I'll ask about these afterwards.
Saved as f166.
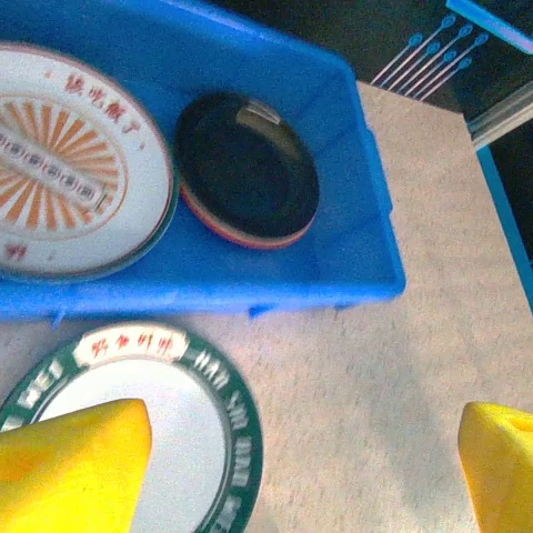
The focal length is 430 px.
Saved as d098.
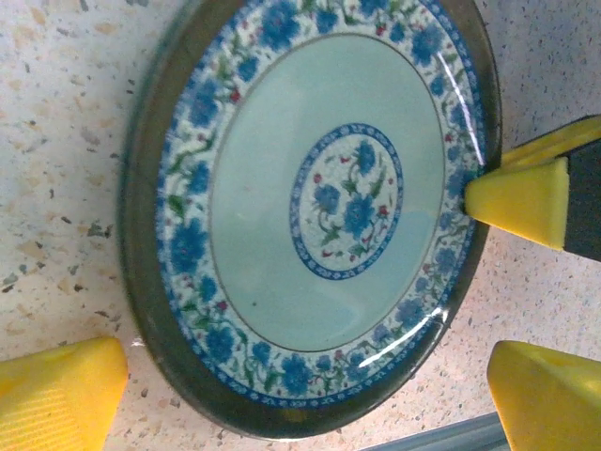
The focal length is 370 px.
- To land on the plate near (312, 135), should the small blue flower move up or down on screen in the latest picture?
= up
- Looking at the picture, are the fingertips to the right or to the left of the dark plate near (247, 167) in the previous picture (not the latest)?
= right
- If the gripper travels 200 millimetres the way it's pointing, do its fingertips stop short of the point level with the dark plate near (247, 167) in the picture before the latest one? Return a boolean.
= True
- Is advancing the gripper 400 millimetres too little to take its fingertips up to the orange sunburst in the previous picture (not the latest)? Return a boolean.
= False
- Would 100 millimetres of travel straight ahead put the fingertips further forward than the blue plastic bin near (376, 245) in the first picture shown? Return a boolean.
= False
